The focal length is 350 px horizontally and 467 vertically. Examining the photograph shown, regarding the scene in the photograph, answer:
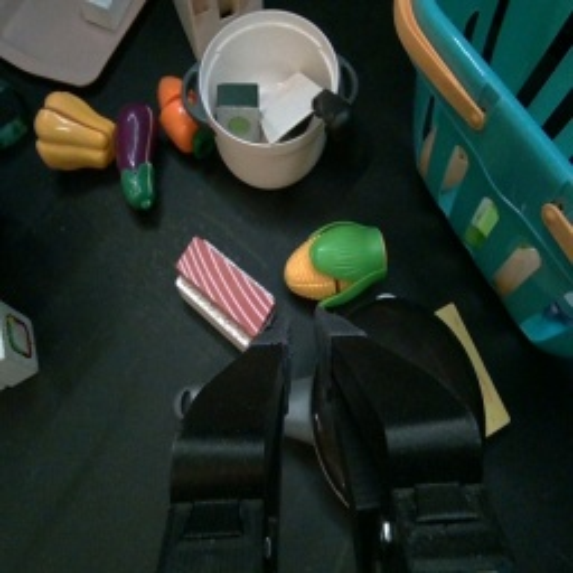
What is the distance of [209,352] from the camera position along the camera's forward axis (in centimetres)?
27.2

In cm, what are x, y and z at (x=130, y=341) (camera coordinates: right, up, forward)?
(-12.4, -3.4, 27.7)

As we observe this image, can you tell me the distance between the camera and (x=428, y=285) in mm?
286

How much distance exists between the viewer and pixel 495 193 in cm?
22.9

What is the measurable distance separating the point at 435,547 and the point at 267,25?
0.325 metres

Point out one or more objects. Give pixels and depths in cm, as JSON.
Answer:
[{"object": "white pot", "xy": [265, 95], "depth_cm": 31.3}, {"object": "red striped block", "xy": [224, 289], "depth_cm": 25.7}, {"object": "green-and-yellow toy", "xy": [339, 260], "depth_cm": 25.2}]

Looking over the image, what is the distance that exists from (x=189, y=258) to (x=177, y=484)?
0.210 meters

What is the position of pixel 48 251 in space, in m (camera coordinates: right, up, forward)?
(-0.212, 0.022, 0.307)

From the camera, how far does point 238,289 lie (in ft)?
0.842

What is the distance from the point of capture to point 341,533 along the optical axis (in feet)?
0.753

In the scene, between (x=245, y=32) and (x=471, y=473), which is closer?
(x=471, y=473)

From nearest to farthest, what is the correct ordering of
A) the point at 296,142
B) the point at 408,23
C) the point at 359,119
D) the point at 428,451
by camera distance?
1. the point at 428,451
2. the point at 408,23
3. the point at 296,142
4. the point at 359,119

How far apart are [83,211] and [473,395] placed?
0.340m

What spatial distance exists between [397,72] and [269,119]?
16.0 cm

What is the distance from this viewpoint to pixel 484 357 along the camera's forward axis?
26.5 cm

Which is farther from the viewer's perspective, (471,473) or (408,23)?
(408,23)

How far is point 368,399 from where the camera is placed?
0.081 metres

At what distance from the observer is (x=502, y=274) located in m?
0.255
